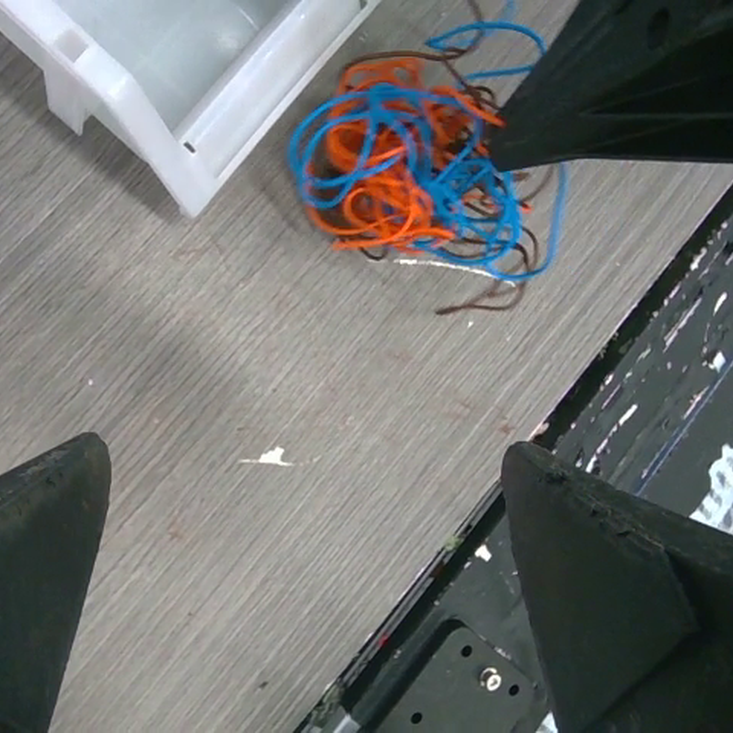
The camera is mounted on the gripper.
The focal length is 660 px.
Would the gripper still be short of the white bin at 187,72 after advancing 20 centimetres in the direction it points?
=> no
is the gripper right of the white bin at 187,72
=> yes
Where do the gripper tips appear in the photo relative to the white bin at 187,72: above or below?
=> below
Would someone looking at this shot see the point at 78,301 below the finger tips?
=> no
